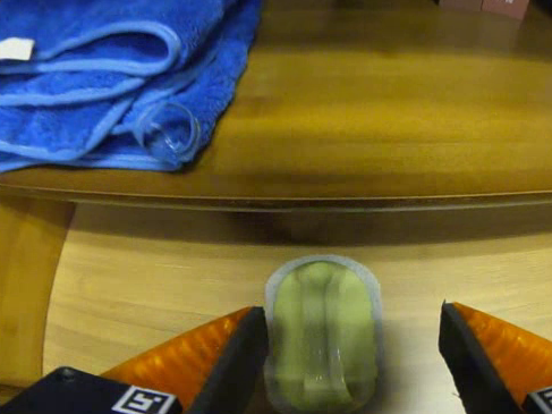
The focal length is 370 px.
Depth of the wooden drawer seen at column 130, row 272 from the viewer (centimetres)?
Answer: 26.8cm.
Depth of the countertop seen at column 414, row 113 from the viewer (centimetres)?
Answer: 17.0cm.
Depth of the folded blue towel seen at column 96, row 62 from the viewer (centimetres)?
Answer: 15.0cm.
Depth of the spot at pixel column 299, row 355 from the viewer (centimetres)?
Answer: 20.5cm.
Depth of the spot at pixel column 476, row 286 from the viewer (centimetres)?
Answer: 22.1cm.
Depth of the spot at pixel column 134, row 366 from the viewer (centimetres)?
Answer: 10.2cm.
